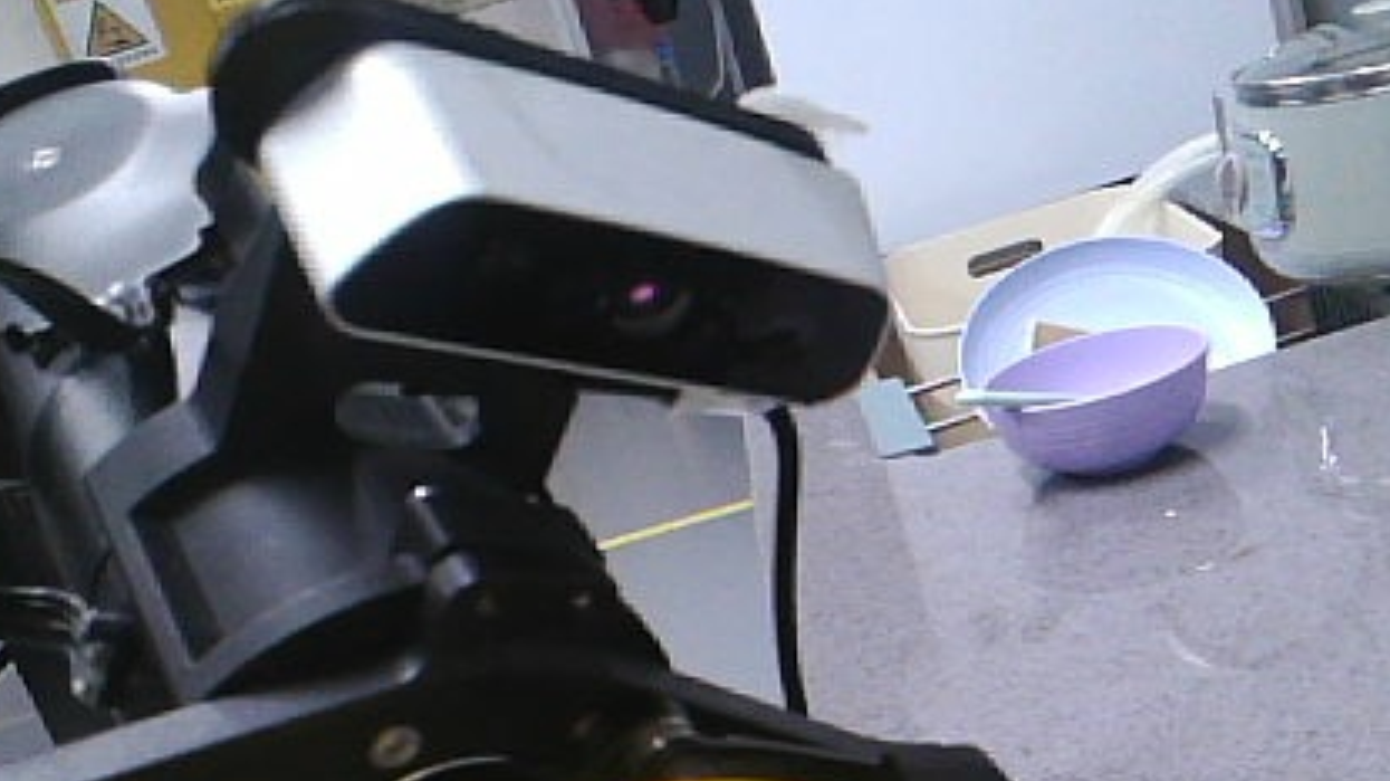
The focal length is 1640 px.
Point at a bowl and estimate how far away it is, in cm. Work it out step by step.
Location: (1137, 383)
Edge pixels: (992, 425), (1205, 382)
Apparent size = sqrt((1205 - 992)**2 + (425 - 382)**2) = 217 px
Real size ~ 12.2 cm
Depth = focal length * real size / apparent size = 1640 * 12.2 / 217 = 92.2 cm
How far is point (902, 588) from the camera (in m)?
0.866
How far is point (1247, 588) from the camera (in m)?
0.754
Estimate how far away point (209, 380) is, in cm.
20.6
